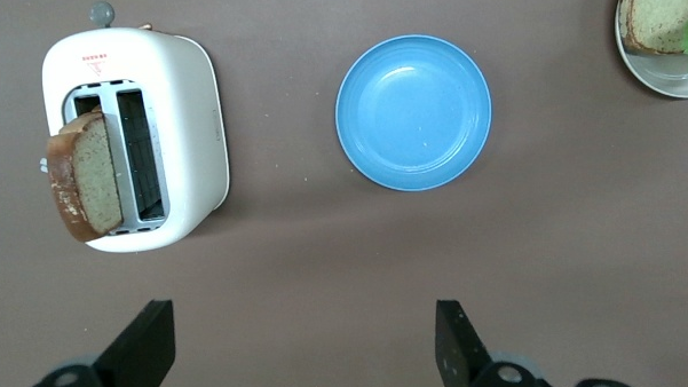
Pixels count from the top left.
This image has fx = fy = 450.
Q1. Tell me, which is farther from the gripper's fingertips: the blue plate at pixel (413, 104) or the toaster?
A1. blue plate

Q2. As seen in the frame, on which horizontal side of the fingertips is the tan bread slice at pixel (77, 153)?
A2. left

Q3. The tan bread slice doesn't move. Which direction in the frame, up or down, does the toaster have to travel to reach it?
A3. down

